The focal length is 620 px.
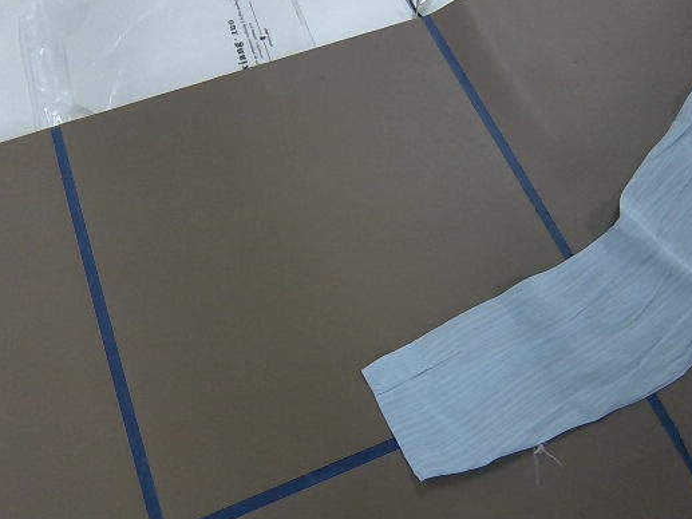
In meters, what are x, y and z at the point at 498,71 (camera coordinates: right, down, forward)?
(0.158, -0.195, 0.649)

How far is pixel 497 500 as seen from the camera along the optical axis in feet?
1.567

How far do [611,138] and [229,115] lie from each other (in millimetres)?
378

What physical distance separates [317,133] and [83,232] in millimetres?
239

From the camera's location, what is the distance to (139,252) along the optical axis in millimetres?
559

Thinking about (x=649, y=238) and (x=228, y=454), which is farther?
(x=649, y=238)

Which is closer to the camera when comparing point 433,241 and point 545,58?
point 433,241

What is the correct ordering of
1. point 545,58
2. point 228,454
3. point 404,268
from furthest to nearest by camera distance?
point 545,58, point 404,268, point 228,454

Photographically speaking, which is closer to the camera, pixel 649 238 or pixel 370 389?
pixel 370 389

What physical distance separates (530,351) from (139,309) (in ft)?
1.102

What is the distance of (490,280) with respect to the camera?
553mm

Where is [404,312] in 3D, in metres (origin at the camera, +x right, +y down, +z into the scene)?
(0.051, 0.046, 0.539)

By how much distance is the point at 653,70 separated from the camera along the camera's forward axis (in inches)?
25.73

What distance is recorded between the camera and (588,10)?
0.686 meters

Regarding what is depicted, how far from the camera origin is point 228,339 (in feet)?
1.730

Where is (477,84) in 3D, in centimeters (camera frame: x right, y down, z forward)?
(13.4, -17.9, 64.2)

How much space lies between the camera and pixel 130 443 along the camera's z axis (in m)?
0.491

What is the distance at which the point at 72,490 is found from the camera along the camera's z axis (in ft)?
1.560

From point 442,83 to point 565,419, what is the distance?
0.349m

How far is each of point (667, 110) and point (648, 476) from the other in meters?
0.364

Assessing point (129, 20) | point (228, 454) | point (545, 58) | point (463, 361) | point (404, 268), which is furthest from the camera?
point (129, 20)

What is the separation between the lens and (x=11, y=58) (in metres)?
0.774

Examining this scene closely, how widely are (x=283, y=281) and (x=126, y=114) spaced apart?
242 millimetres
